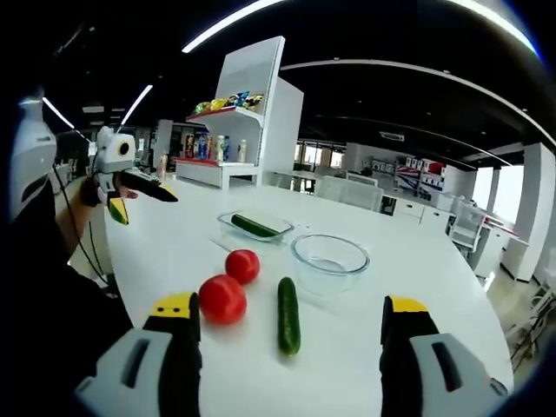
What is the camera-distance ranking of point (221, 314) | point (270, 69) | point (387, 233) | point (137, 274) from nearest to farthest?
point (221, 314) < point (137, 274) < point (387, 233) < point (270, 69)

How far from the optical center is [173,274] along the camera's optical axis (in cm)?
30.0

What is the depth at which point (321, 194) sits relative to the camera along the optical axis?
1.384m

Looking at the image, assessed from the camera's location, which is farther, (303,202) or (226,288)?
(303,202)

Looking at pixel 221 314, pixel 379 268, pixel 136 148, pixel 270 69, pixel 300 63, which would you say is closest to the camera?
pixel 221 314

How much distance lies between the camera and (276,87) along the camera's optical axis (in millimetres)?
2668

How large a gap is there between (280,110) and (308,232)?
2.969m

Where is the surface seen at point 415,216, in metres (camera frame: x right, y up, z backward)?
(1.655, -0.091, -1.950)

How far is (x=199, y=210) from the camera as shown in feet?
2.235

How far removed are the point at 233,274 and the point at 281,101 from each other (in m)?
3.296

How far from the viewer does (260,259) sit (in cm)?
42.6

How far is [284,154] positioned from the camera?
3.390 meters

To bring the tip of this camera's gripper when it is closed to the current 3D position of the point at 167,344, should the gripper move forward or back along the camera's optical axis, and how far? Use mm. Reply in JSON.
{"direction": "back", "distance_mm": 83}

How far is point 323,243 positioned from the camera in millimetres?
449

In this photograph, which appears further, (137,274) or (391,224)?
(391,224)

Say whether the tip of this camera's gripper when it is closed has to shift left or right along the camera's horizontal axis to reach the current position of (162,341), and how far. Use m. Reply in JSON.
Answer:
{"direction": "left", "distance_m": 0.062}

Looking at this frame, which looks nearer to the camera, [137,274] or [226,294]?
[226,294]

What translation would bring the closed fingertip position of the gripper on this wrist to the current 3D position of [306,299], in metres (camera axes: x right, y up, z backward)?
(0.023, -0.110, -0.181)

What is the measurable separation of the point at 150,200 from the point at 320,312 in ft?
2.866

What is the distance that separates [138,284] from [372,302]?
46.1 centimetres

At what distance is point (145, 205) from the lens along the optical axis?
630 millimetres

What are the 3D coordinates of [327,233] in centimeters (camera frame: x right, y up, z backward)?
(14.5, -8.5, -64.5)

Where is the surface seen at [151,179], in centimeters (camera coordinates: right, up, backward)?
(-26.7, 6.0, -28.3)

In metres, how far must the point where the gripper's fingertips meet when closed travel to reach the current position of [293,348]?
0.131

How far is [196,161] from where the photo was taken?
118.3cm

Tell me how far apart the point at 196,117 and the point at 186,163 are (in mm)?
395

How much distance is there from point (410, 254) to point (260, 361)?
0.584 meters
